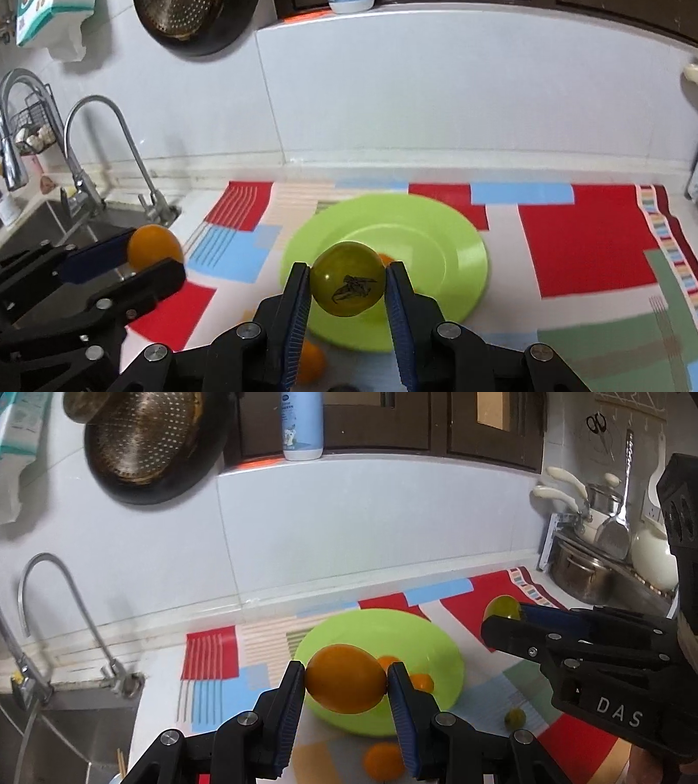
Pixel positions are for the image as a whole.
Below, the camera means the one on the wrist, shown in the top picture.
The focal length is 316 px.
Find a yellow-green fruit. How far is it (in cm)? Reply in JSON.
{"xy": [347, 279], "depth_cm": 10.9}
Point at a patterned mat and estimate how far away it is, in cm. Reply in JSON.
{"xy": [593, 244], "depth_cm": 29.3}
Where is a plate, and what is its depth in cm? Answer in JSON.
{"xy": [450, 239], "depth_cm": 33.5}
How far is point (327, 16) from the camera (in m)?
0.353
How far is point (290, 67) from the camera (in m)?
0.389
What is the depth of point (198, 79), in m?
0.426
